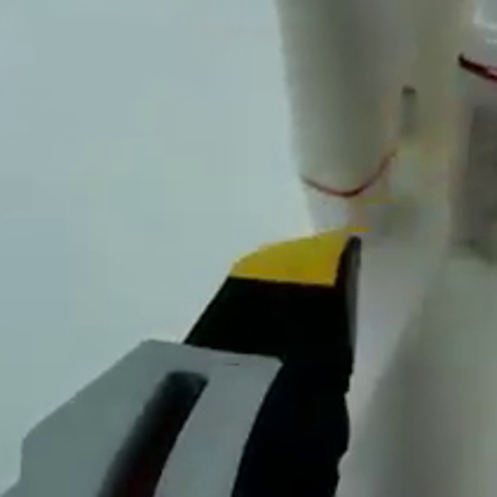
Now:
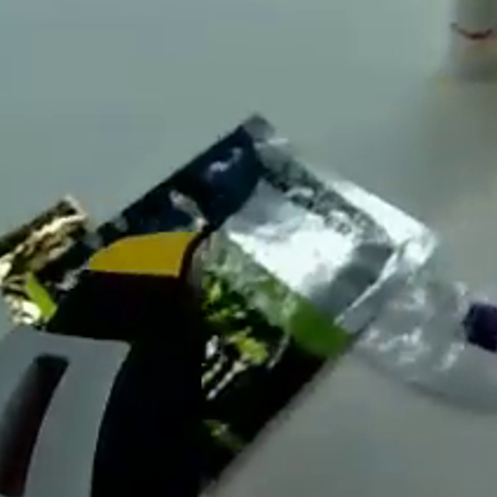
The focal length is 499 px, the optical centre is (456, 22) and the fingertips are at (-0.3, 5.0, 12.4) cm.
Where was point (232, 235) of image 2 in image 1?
out of view
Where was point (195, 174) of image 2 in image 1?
out of view
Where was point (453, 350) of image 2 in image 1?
out of view
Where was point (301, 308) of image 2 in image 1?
out of view
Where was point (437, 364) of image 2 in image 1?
out of view
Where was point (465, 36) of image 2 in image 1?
[332, 194]
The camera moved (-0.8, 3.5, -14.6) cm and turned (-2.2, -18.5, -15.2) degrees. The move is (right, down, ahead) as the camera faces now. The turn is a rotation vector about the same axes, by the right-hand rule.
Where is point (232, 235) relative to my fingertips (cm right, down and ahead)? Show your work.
Same point in image 1: out of view, so can't triangulate
Depth ≈ 19.0 cm
Right of the camera ≈ -9.9 cm
Down from the camera ≈ 9.4 cm
From the fingertips = (right, down, depth) − fingertips = (-9.9, 9.4, 19.0) − (-0.3, 5.0, 12.4) = (-9.6, 4.4, 6.6) cm
Is that point where the fingertips would close? no
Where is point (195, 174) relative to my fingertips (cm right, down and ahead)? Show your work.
Same point in image 1: out of view, so can't triangulate
Depth ≈ 21.1 cm
Right of the camera ≈ -12.7 cm
Down from the camera ≈ 7.4 cm
From the fingertips = (right, down, depth) − fingertips = (-12.7, 7.4, 21.1) − (-0.3, 5.0, 12.4) = (-12.4, 2.4, 8.7) cm
Is that point where the fingertips would close? no
